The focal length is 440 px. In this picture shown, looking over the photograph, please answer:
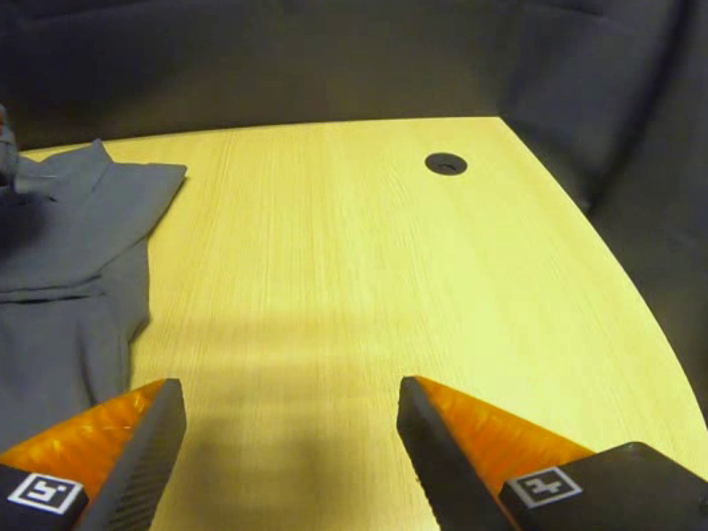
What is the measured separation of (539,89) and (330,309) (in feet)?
1.728

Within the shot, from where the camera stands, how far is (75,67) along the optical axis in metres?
0.427

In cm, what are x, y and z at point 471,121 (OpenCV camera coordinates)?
(19.6, -25.1, 63.0)

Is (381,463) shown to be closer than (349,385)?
Yes

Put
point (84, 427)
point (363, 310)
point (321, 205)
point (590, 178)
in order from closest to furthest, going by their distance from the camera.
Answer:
point (84, 427)
point (363, 310)
point (321, 205)
point (590, 178)

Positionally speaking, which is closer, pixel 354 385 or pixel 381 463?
pixel 381 463

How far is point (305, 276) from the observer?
0.394m

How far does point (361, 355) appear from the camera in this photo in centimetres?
33.2

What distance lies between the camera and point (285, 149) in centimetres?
56.1

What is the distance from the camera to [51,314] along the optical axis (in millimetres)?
326

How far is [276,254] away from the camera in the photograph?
0.412m

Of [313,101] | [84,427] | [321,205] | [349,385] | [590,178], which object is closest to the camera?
[84,427]

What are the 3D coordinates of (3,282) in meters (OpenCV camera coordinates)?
(-0.347, 0.035, 0.325)

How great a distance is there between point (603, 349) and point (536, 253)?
0.139m

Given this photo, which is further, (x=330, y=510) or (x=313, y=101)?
(x=313, y=101)

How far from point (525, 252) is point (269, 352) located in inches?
11.07

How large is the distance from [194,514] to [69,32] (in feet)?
1.971

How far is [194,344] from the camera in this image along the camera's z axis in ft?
1.080

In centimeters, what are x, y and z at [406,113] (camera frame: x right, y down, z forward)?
(8.7, -26.0, 61.5)

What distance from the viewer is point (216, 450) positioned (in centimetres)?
26.5

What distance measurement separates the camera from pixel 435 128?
0.610 metres

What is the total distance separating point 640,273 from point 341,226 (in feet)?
1.803

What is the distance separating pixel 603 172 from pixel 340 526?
2.318 ft
